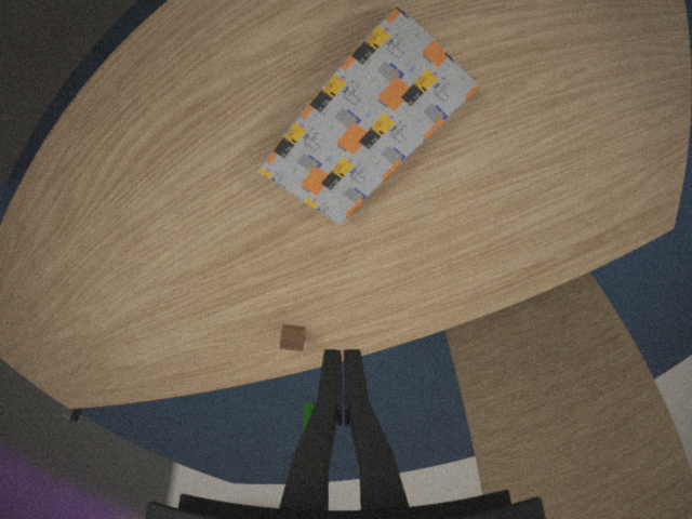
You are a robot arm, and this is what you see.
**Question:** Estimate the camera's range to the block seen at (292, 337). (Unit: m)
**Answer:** 0.452 metres

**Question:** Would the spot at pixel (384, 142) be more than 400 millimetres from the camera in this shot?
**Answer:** no

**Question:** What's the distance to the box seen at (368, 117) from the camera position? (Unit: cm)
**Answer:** 25.8 centimetres

